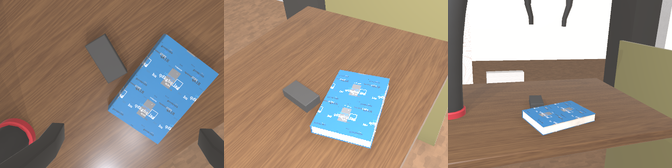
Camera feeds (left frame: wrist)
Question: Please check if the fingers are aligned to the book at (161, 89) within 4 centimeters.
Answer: No.

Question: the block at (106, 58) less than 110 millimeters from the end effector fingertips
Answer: No.

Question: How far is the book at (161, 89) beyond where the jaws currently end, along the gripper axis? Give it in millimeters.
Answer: In the pointing direction, the distance still to close between the jaws and the book at (161, 89) is 261 millimeters.

